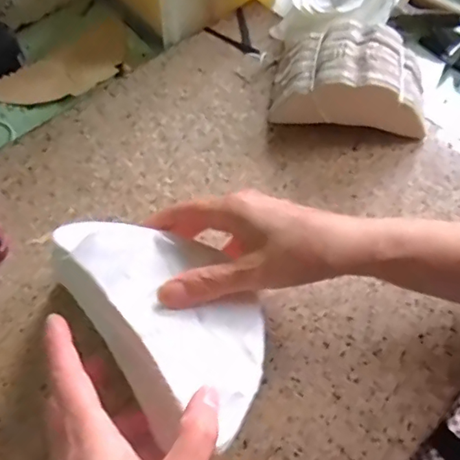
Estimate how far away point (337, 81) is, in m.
0.410
